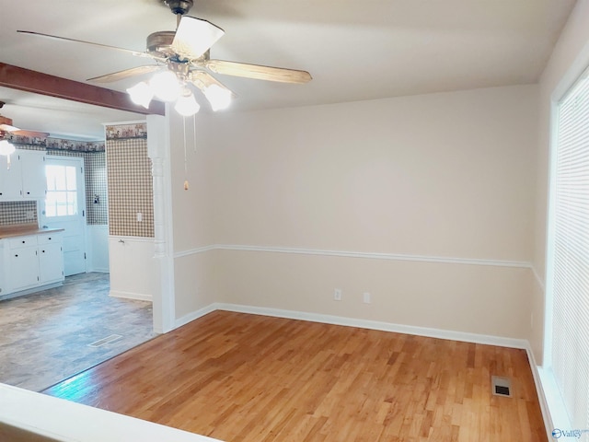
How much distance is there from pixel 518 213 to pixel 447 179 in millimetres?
724

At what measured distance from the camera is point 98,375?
343 centimetres

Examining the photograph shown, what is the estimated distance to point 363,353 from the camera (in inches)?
152

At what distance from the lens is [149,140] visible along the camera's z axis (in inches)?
173

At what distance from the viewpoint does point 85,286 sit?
6.55m

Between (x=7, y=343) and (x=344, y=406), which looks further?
(x=7, y=343)

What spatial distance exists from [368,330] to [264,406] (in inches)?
73.4

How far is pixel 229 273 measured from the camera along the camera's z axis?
5.25 metres

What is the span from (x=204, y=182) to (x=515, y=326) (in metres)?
3.81

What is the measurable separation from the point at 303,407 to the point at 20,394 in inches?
88.4

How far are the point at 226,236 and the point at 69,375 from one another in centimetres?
237

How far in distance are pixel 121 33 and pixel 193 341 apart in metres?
2.98

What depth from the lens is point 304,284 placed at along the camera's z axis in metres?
4.84

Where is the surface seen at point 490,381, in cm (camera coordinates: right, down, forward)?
(158, 130, 324)

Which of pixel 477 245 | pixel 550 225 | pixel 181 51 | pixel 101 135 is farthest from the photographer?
pixel 101 135

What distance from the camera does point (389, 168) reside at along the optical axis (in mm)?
4305

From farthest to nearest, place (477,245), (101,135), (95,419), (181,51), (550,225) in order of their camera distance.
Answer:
(101,135) > (477,245) > (550,225) > (181,51) > (95,419)

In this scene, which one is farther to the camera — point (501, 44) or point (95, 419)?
point (501, 44)

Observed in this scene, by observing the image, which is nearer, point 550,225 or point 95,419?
point 95,419

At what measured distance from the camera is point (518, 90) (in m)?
3.74

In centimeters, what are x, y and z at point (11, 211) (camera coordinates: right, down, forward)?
(-459, -16, 650)

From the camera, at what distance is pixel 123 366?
11.8 feet

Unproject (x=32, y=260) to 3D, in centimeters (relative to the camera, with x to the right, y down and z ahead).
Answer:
(-405, 61, 620)
